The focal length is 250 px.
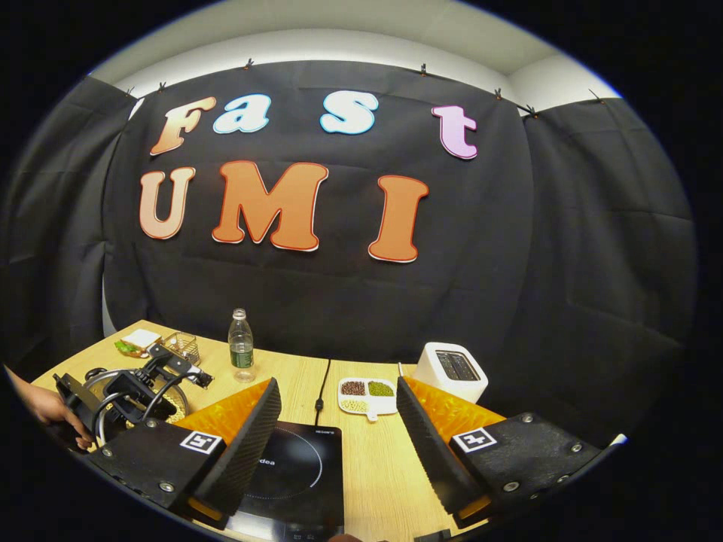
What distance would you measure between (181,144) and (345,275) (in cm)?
69.7

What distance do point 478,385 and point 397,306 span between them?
355mm

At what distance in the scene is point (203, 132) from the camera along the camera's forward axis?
0.489m

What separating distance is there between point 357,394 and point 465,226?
23.10 inches

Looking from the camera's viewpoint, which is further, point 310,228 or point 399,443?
point 310,228

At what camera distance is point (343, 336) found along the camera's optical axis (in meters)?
0.671

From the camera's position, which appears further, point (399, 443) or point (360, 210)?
point (360, 210)

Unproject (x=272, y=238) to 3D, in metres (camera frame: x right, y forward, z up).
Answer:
(-0.224, 0.573, 0.096)

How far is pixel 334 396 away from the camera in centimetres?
51.7

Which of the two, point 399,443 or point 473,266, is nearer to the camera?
point 399,443

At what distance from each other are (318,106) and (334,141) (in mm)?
163

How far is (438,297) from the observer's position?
68.1 cm

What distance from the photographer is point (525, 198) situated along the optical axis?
650mm

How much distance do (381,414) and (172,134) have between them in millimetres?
1103

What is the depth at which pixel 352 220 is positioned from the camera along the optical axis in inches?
23.54

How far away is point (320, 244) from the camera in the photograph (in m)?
0.599

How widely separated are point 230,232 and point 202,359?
1.395ft

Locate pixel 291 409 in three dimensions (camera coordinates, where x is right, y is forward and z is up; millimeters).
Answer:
(-148, 434, -352)

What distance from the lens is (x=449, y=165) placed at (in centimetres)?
60.6

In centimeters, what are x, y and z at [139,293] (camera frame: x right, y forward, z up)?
(-77.8, 57.1, -8.5)

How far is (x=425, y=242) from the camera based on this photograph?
2.088ft
